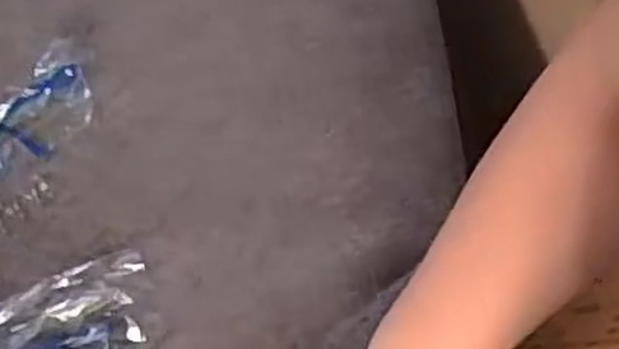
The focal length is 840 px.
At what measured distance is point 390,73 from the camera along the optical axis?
74.4cm

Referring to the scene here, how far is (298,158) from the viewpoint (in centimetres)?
68.9

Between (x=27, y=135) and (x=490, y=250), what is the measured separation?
0.453 metres

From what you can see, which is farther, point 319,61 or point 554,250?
point 319,61

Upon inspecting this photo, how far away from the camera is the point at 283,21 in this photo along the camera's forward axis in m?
0.774

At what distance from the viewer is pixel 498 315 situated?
0.427m

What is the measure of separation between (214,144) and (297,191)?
88mm

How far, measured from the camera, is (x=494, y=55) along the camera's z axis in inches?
43.76

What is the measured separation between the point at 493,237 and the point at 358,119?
0.300 m

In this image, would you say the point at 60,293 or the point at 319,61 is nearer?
the point at 60,293

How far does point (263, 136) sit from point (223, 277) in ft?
0.443

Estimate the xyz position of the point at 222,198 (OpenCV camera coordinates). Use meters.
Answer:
(-0.068, 0.019, 0.678)

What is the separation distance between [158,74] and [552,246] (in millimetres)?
469

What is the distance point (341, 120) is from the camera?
70.5 cm

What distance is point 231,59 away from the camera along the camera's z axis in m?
0.771

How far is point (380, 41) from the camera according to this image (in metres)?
0.762

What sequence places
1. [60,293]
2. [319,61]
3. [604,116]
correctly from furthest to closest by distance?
[319,61] > [60,293] > [604,116]

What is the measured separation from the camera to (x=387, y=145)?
0.689m

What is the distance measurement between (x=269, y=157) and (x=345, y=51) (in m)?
0.130

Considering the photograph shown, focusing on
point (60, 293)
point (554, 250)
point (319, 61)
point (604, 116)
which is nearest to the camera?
point (604, 116)

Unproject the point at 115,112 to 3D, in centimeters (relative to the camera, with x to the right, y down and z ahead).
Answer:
(-16.8, -5.4, 75.5)

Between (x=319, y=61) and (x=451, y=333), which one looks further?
(x=319, y=61)

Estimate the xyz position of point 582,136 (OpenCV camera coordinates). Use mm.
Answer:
(127, -18, 378)
